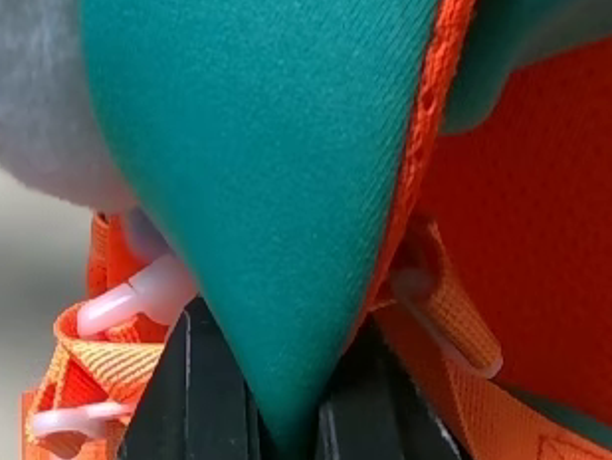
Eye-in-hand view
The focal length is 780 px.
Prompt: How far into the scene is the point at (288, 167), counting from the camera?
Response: It's 3.1 in away.

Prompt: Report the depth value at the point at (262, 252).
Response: Estimated at 3.3 in.

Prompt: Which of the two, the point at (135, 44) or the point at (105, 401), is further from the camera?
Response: the point at (105, 401)

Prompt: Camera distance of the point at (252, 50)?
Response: Close to 3.0 in.

